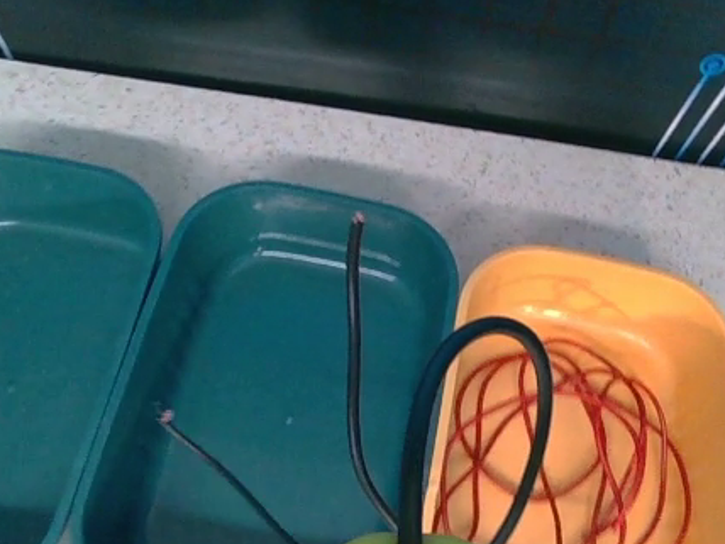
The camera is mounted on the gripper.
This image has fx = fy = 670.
- What's the camera depth reading for the point at (114, 456)?
- approximately 13.3 inches
- what's the gap in depth from the point at (144, 412) to the point at (644, 168)
- approximately 5.3 inches
- For the log: distance between the point at (644, 168) and the point at (675, 200)?
- approximately 1.3 inches
- What's the camera's distance to the point at (581, 168)?
- approximately 19.6 inches
- Which sits closer to the camera, the point at (55, 361) or the point at (675, 200), in this frame?
- the point at (55, 361)
- Could you estimate how far the point at (402, 317) is from the camera?
- approximately 16.9 inches
